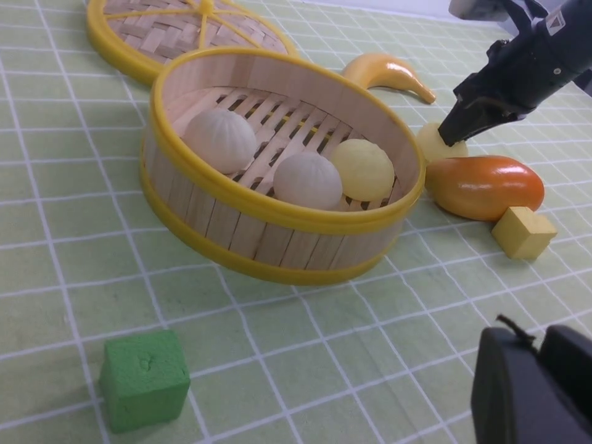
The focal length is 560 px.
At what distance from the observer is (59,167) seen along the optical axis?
0.406 metres

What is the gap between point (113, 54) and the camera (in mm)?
521

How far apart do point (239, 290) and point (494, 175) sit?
270mm

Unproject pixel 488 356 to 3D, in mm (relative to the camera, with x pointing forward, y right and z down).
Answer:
(109, 38, 27)

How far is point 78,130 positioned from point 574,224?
497 mm

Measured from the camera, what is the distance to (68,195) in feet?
1.276

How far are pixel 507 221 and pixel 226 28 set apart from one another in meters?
0.345

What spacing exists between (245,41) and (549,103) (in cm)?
51.8

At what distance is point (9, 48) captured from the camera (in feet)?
1.619

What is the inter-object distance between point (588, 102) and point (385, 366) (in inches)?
30.13

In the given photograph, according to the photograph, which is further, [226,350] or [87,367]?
[226,350]

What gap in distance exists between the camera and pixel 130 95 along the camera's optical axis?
502 mm

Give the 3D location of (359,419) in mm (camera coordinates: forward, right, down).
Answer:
(327, 38, 117)

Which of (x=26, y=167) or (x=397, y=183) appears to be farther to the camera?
(x=397, y=183)

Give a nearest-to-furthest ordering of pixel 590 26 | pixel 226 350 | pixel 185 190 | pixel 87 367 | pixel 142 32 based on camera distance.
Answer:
pixel 87 367
pixel 226 350
pixel 185 190
pixel 590 26
pixel 142 32

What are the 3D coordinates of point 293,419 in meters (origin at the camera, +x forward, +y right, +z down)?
(0.314, -0.002, 0.112)

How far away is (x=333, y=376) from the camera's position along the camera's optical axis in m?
0.344

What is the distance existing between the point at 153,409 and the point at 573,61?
1.331 feet

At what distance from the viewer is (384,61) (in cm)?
67.4

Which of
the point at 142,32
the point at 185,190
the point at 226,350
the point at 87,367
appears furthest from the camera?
the point at 142,32

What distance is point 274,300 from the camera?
0.377 m

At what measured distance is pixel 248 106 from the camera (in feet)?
1.669
